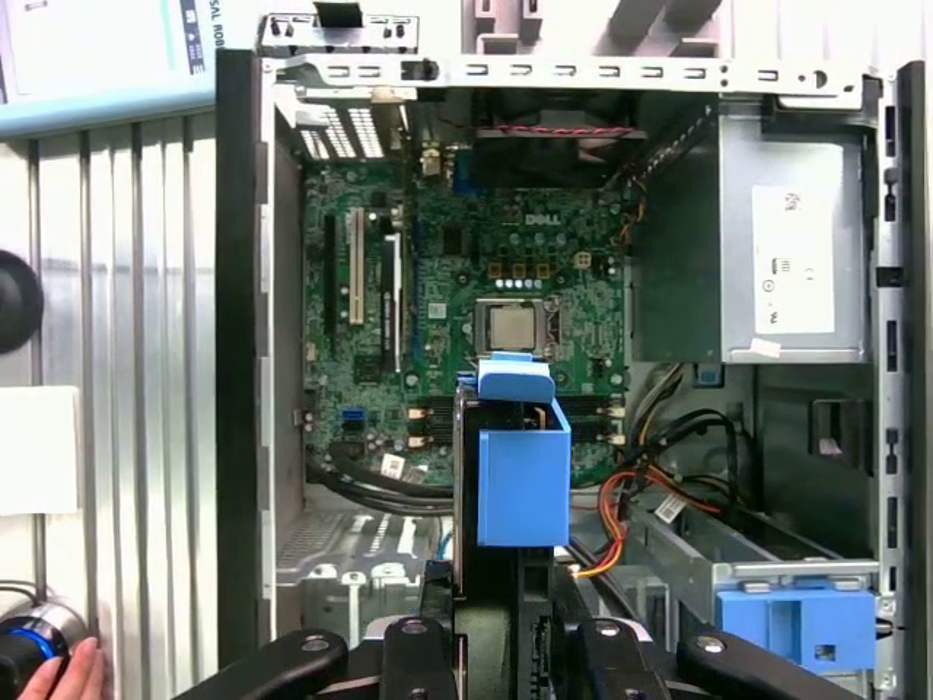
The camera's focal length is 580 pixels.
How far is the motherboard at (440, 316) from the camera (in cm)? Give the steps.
True size: about 24.0 cm
Endpoints: (306, 316), (623, 316)
Apparent size = 623 - 306 = 317 px
Distance from the camera = focal length * true size / apparent size = 580 * 24.0 / 317 = 43.9 cm
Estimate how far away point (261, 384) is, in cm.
28.3
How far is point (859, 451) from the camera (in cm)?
30.3
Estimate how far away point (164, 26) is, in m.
0.418
